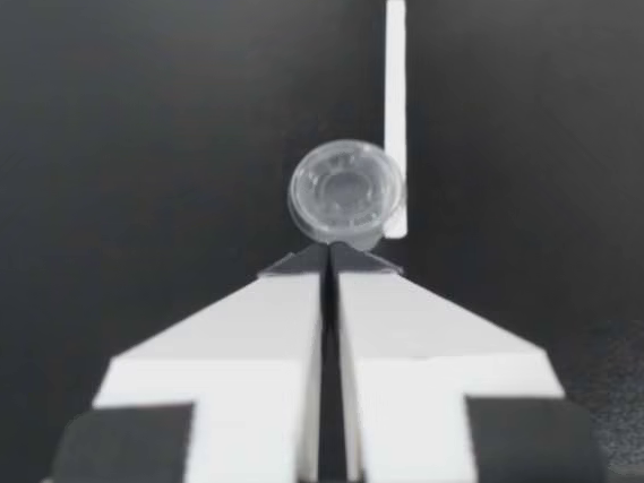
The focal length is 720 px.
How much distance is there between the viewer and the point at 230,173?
12.67 inches

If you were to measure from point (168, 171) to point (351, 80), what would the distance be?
3.82 inches

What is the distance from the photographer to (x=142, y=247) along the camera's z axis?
1.007 feet

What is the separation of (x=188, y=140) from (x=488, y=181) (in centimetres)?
13.7

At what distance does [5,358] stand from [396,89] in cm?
20.5

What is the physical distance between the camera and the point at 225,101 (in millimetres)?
345

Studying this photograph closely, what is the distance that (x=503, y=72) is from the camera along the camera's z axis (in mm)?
340

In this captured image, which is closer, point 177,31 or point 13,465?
point 13,465

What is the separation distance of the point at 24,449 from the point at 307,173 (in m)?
0.145

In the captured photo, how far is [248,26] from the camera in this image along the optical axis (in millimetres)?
371

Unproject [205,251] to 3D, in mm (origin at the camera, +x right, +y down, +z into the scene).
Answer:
(-49, 4, 303)

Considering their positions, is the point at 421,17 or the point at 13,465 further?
the point at 421,17

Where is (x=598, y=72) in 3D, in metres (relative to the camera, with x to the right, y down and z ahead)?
(0.131, -0.080, 0.337)

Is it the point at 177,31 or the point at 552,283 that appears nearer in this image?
the point at 552,283

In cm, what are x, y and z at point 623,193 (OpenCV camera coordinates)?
(12.8, -2.0, 30.3)

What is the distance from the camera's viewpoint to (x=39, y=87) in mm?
360

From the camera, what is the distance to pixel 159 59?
1.193ft

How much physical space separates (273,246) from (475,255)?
0.083 m

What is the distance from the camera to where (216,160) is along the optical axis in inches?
12.85

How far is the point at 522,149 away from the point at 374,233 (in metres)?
0.091

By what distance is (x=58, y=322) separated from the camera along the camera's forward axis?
0.960ft
